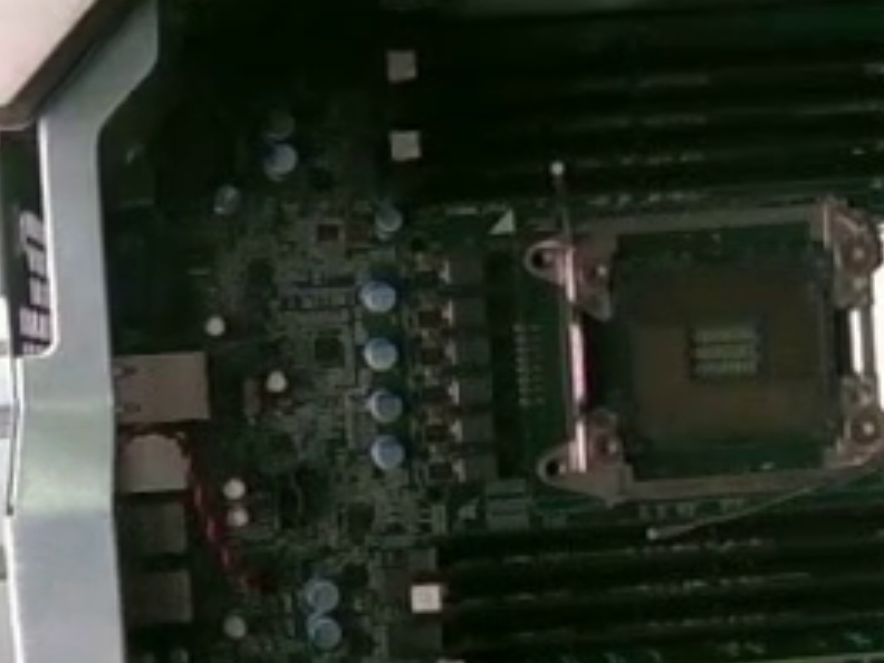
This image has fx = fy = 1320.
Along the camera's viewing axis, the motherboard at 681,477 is 35.1 cm out.
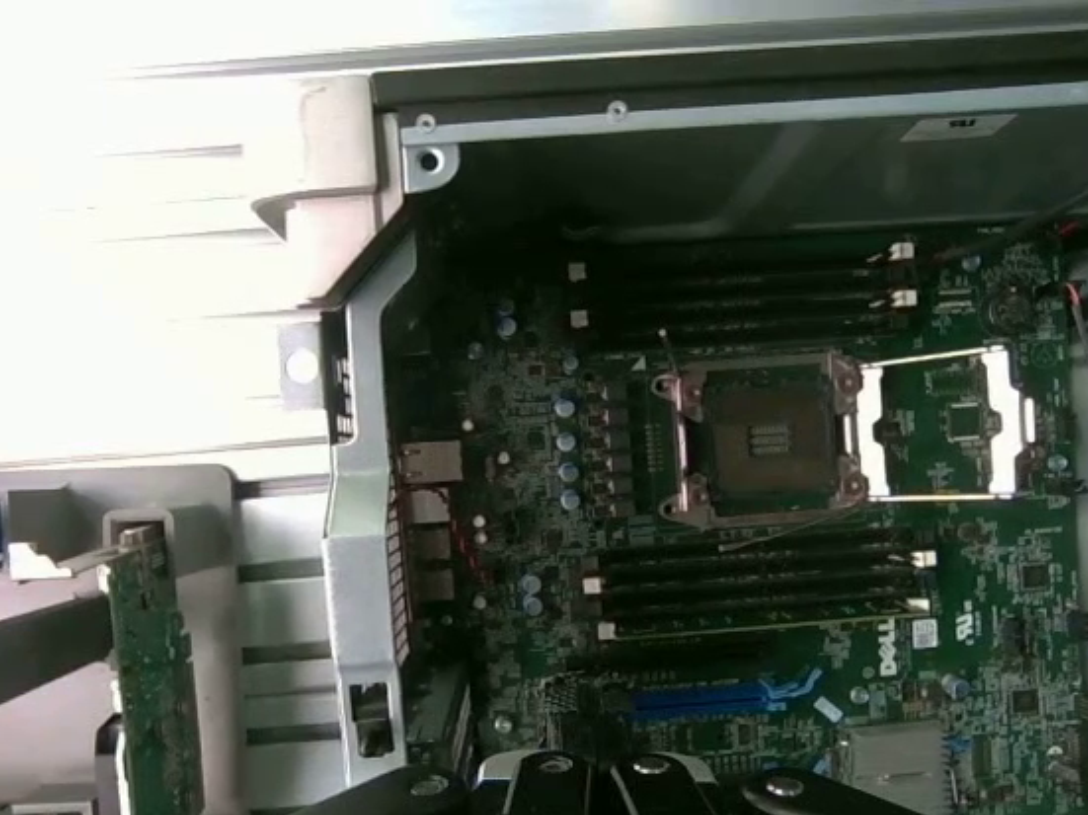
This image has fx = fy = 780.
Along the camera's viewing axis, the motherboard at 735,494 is 35.0 cm out.
